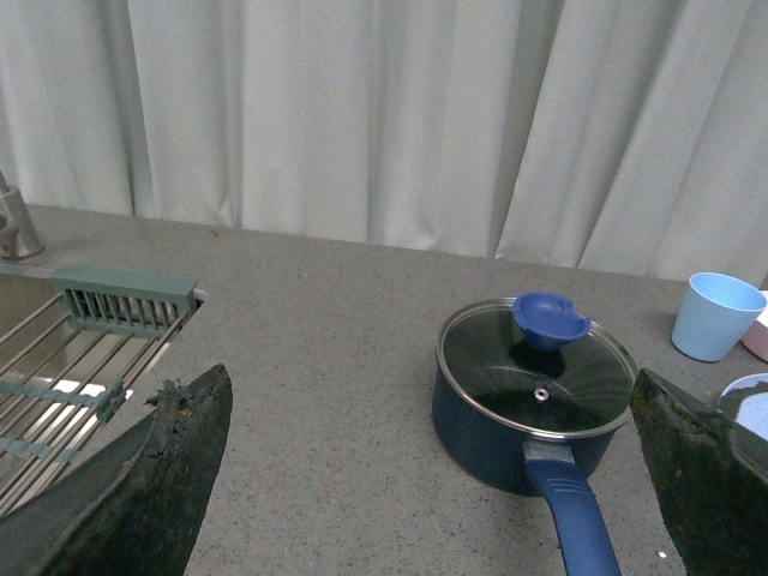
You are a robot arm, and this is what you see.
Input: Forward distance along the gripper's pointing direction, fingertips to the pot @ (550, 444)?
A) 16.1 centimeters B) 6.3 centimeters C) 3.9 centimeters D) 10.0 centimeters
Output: A)
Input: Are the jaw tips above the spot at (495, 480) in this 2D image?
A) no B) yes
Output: B)
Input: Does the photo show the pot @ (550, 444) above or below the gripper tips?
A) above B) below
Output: B)
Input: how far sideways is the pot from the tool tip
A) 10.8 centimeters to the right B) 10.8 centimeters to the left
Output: A)
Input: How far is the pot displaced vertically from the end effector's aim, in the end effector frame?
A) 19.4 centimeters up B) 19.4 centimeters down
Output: B)
